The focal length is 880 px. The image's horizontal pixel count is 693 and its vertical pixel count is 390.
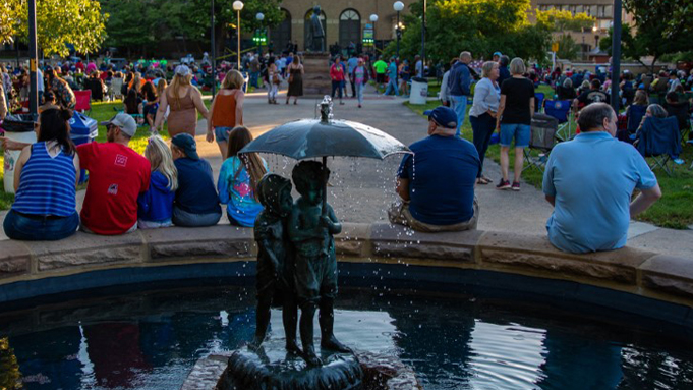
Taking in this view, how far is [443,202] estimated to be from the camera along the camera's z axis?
300 inches

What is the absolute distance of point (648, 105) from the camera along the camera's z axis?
1523cm

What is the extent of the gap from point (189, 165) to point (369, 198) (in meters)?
3.96

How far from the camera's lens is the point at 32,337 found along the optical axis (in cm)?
613

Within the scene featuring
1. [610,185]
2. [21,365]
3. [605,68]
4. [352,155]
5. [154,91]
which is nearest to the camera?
[352,155]

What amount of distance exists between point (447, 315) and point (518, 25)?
37294mm

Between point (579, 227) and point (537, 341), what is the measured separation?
3.56 feet

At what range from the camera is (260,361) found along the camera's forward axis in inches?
186

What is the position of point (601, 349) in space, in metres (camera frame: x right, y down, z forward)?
(1.74, 1.05, 6.20)

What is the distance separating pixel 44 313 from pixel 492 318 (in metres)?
3.40

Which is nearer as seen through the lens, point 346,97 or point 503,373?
point 503,373

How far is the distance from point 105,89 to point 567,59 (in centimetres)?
5168

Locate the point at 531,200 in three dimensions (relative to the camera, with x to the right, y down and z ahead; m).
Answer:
(2.29, 0.06, 11.10)

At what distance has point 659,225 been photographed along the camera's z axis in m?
9.62

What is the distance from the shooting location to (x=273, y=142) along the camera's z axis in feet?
15.5

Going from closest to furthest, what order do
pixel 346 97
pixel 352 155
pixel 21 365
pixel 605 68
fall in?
pixel 352 155, pixel 21 365, pixel 346 97, pixel 605 68

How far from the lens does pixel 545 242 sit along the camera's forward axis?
7229 mm

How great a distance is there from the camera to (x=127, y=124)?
7849 millimetres

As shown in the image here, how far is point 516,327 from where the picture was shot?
661 centimetres

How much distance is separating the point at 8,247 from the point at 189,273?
1.49 metres

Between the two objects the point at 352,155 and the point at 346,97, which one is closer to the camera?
the point at 352,155

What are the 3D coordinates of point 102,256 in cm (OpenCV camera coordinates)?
(-200, 50, 710)
